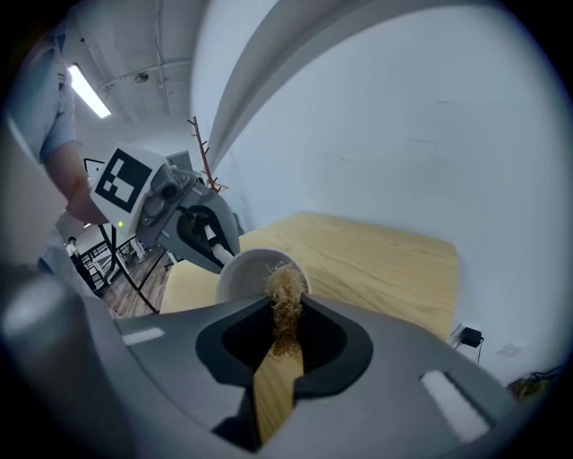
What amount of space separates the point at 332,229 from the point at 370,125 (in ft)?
1.078

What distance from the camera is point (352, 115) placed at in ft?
0.997

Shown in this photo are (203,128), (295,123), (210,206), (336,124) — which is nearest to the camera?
(210,206)

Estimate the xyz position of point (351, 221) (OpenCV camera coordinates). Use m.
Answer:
(0.222, -0.018, 0.447)

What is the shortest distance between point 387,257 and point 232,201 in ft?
6.159

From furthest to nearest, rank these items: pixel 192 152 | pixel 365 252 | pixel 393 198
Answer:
1. pixel 192 152
2. pixel 393 198
3. pixel 365 252

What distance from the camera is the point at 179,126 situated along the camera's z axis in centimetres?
212.2

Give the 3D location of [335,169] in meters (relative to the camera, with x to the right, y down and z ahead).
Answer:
(0.166, -0.199, 0.438)

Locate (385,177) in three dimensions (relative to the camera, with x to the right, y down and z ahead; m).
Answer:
(0.272, -0.139, 0.316)

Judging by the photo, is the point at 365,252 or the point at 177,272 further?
the point at 177,272

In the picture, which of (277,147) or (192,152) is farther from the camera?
(192,152)

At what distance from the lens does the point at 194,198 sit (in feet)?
0.477

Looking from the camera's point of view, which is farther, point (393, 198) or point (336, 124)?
point (336, 124)

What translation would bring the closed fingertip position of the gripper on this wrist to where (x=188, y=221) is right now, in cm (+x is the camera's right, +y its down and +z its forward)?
(-12.6, -6.0, 5.0)

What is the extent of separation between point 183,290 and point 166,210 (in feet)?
0.859

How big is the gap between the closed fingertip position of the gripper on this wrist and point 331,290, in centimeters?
15.0

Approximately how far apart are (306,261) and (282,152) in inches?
21.34

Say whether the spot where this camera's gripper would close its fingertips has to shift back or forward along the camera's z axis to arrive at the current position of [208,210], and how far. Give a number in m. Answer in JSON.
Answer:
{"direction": "forward", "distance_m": 0.047}

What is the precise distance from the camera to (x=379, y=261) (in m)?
0.249

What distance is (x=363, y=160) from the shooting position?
13.55 inches

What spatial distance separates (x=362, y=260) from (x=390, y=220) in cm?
19.2

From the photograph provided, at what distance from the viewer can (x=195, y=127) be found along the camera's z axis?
929 millimetres

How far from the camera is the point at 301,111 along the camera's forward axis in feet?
1.391

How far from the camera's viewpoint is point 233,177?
1.371 metres

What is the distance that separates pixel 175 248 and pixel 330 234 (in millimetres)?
374

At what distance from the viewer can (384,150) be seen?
28.6 centimetres

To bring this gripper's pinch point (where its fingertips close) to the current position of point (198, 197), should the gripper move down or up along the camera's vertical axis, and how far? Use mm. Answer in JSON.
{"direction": "up", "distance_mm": 89}
